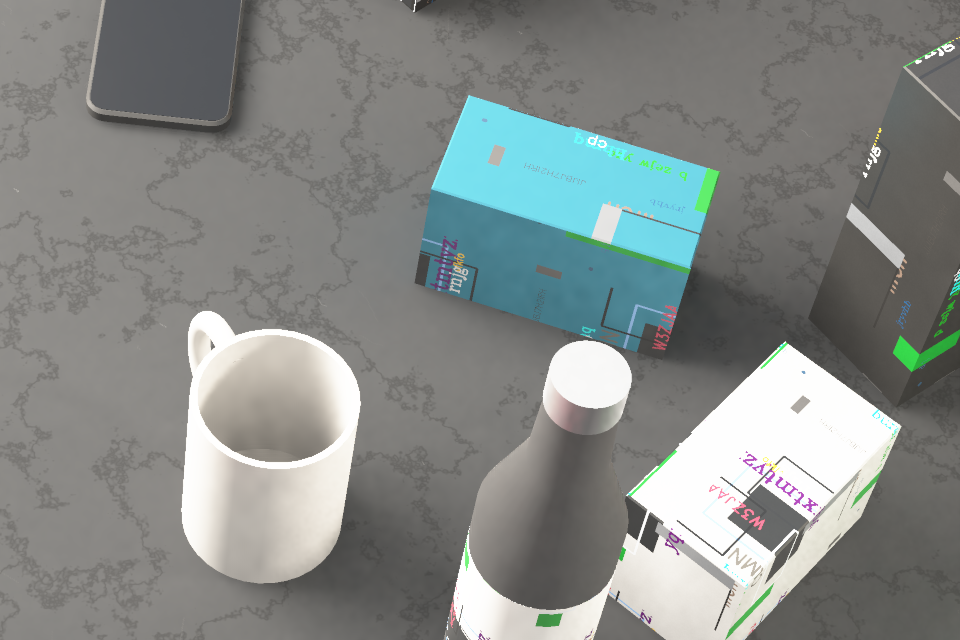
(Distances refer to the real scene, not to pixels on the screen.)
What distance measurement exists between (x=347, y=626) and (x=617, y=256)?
0.687 ft

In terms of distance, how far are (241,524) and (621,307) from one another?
222mm

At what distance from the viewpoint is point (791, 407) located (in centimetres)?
115.7

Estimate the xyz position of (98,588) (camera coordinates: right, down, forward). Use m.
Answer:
(-0.164, 0.116, 1.146)

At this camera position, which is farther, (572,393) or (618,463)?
(618,463)

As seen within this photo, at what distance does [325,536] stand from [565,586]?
16.4 centimetres

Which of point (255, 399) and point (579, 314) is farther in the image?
point (579, 314)

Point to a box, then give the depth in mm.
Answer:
[564,226], 1206 mm

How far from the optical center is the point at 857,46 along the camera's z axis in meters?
1.399

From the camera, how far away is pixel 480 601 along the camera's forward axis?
104.9 cm

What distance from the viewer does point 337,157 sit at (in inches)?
51.48

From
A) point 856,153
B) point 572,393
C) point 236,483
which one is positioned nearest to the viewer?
point 572,393

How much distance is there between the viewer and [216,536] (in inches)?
44.81

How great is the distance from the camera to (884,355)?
1247 mm

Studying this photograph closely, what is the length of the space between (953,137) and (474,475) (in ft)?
0.861

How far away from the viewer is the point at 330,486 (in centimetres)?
111.7

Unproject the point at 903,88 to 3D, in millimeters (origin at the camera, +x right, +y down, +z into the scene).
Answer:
(183, -100, 1147)

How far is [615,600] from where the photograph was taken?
3.856ft
